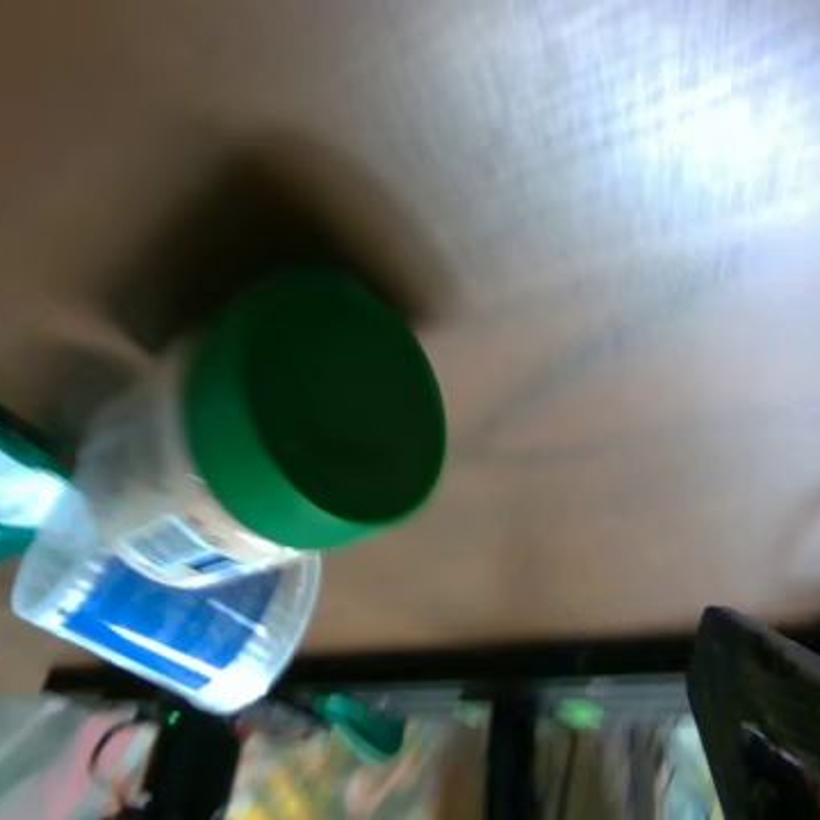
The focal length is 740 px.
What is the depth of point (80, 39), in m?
0.15
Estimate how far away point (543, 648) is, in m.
0.37
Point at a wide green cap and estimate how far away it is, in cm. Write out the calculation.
Location: (313, 397)
Edges: (251, 291), (371, 532)
Size in pixels = √((371 − 251)² + (532 − 291)²) = 269 px
Actual size ≈ 6.3 cm
Depth = focal length × actual size ÷ size in pixels = 740 × 6.3 ÷ 269 = 17.3 cm
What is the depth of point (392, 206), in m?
0.17
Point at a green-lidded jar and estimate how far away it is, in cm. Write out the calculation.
Location: (267, 454)
Edges: (206, 329), (316, 549)
Size in pixels = √((316 − 206)² + (549 − 329)²) = 246 px
Actual size ≈ 5.8 cm
Depth = focal length × actual size ÷ size in pixels = 740 × 5.8 ÷ 246 = 17.4 cm
